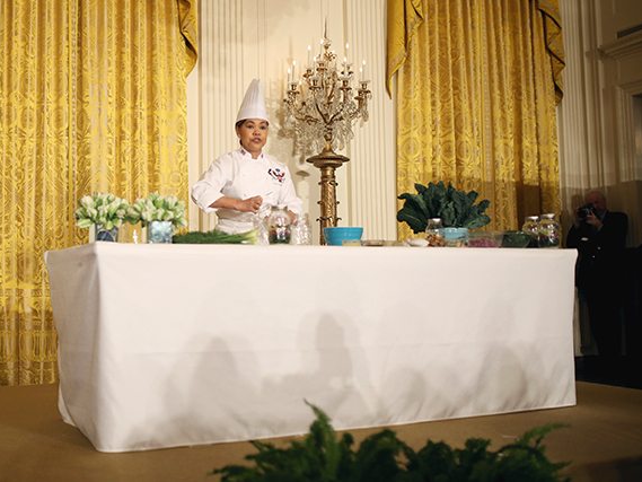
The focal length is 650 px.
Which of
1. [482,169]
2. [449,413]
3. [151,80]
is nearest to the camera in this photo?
[449,413]

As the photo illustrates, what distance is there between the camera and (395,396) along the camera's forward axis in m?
2.16

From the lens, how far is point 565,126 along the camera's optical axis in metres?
5.51

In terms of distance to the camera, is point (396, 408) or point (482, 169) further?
point (482, 169)

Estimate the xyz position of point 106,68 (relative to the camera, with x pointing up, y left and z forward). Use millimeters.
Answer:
(1063, 1320, 3982)

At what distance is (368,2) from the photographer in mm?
4763

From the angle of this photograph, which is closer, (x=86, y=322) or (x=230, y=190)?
(x=86, y=322)

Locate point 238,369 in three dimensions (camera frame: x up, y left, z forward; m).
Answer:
(-0.38, 0.25, 1.94)

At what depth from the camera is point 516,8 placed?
17.1ft

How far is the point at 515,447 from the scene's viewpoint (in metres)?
0.95

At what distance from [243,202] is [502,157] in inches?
116

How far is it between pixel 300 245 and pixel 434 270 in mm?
488

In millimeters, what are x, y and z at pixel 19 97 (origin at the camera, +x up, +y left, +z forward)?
(850, 1786, 3822)

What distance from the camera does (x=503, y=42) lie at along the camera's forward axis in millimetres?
5168

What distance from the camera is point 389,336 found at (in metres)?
2.15

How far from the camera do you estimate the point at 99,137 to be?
397 cm

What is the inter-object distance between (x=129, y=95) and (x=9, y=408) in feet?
6.82

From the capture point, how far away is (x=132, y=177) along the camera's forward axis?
13.3 feet

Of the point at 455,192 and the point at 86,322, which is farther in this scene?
the point at 455,192

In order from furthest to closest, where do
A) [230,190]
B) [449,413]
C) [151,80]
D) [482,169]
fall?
[482,169]
[151,80]
[230,190]
[449,413]

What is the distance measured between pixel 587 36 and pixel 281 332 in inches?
183

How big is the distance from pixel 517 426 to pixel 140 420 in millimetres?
1222

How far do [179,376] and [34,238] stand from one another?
2.35 m
